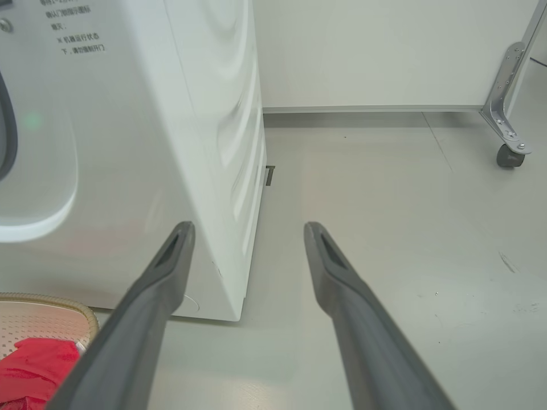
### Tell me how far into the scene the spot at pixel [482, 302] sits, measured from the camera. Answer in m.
Its depth is about 0.498 metres.

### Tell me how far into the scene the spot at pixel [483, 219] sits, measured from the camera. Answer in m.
Its depth is about 0.632 metres.

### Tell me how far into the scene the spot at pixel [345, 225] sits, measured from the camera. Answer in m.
Its depth is about 0.635 metres.

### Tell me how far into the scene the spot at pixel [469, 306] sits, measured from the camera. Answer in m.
Its depth is about 0.493 metres.

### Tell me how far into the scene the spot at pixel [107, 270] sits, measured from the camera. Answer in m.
Its depth is about 0.350 metres.

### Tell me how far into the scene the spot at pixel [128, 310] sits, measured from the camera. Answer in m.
Its depth is about 0.065 metres.

